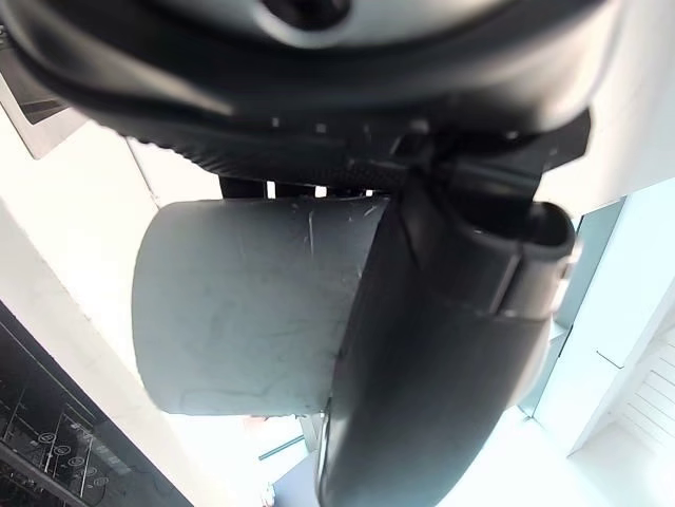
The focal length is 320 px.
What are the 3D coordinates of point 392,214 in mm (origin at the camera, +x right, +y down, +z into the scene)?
(8, -9, 61)

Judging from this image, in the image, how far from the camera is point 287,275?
8.3 cm

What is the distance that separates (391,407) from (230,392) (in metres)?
0.045

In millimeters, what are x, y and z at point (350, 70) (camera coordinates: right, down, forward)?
(0, -27, 45)

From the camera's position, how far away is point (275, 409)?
8.6cm

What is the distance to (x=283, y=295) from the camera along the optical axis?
82 mm

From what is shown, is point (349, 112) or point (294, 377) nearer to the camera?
point (349, 112)

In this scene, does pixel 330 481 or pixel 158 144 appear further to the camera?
pixel 330 481

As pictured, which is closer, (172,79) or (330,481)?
(172,79)

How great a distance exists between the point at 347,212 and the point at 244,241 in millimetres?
29

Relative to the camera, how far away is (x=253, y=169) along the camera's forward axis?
0.074 metres

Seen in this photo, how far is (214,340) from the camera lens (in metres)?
0.082

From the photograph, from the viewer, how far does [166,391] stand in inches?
3.41

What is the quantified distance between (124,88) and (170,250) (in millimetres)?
47

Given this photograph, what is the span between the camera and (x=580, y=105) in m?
0.050

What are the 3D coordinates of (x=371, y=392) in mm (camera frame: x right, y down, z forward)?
(4, 27, 68)

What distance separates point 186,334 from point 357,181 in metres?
0.058

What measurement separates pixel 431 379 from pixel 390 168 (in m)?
0.041

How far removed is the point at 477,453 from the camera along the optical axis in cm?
7.0

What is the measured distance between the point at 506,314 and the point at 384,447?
0.041m

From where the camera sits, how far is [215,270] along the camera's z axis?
83mm
